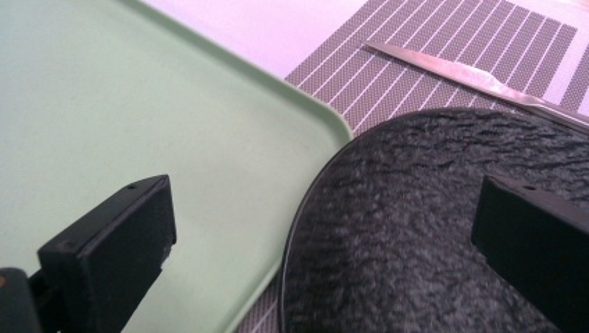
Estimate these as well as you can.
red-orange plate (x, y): Not in this picture.
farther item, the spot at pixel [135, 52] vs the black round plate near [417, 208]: The spot at pixel [135, 52].
